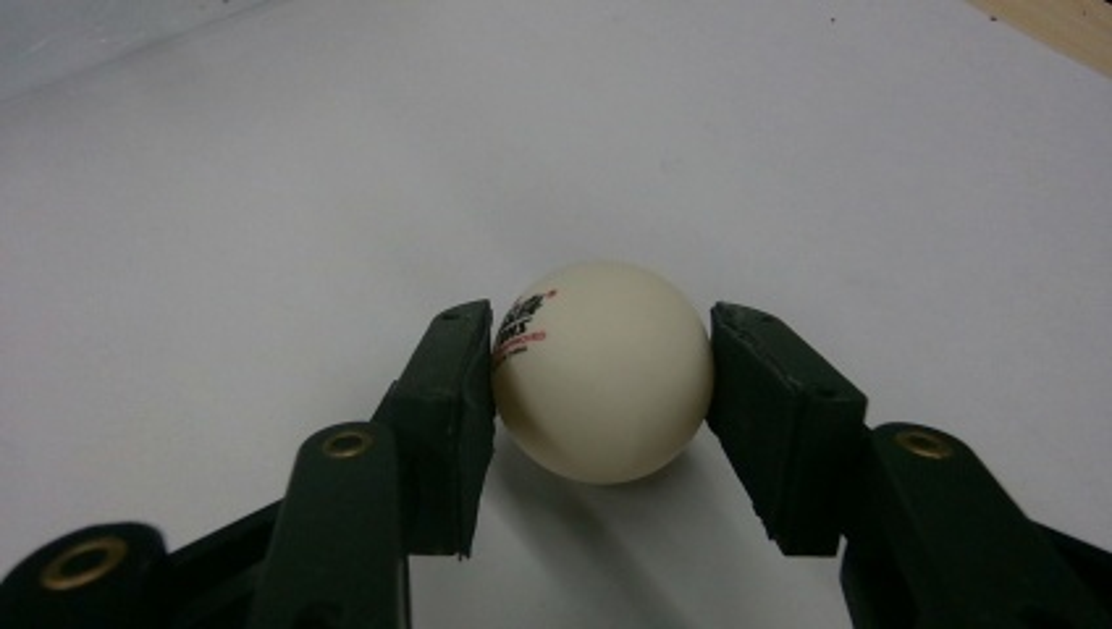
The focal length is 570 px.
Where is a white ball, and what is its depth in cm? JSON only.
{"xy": [604, 362], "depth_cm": 7.5}
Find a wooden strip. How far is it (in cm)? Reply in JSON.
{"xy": [1068, 38], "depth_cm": 19.3}
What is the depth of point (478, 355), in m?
0.08
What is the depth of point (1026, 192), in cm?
15.7
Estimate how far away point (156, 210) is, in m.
0.13
